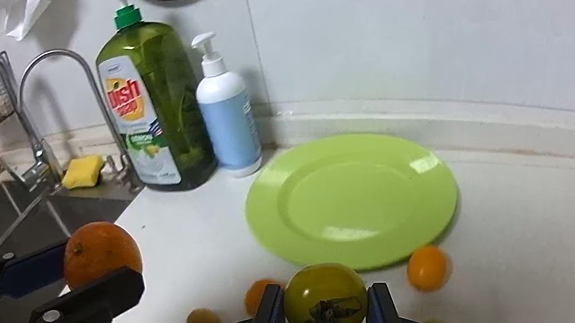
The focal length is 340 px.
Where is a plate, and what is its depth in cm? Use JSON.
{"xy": [355, 201], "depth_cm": 36.1}
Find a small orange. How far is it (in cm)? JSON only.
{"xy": [97, 249], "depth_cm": 12.2}
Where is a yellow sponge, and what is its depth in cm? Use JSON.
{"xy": [85, 171], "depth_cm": 51.8}
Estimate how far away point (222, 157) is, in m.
0.416
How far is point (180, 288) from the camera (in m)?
0.303
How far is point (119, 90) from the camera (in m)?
0.337
